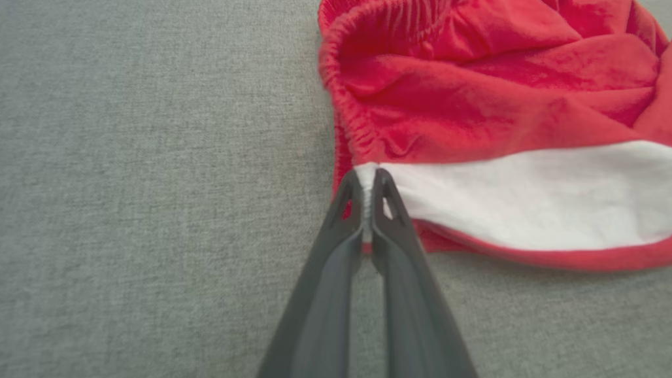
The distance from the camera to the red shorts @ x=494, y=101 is 12.0 centimetres.
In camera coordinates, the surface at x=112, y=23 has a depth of 16.8 centimetres.
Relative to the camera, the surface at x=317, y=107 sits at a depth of 14.7 centimetres.
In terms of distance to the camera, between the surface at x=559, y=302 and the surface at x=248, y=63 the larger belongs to the surface at x=248, y=63.
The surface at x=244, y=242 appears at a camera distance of 11.8 centimetres.
